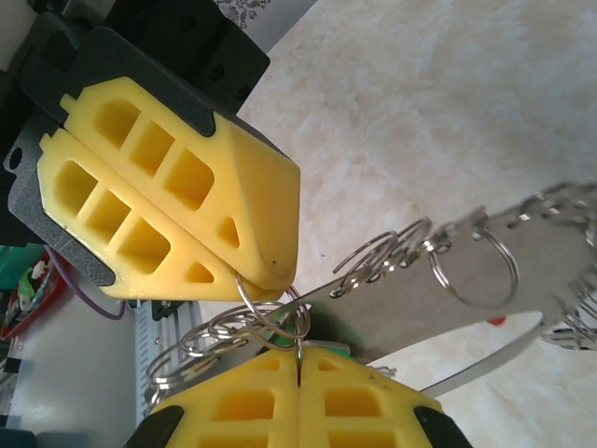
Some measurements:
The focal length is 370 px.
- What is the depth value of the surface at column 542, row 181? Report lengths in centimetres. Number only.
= 26.9
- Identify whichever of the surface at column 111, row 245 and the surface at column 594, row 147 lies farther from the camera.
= surface at column 594, row 147
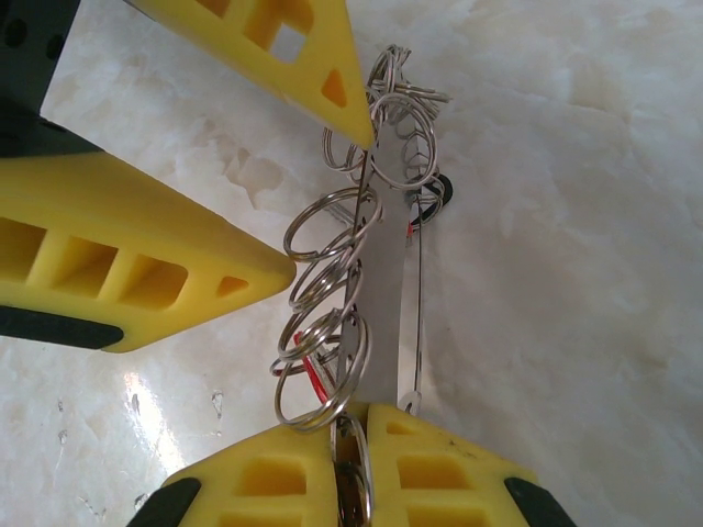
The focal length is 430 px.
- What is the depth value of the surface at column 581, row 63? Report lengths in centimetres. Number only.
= 24.6
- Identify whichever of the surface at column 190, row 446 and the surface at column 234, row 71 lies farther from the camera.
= surface at column 234, row 71
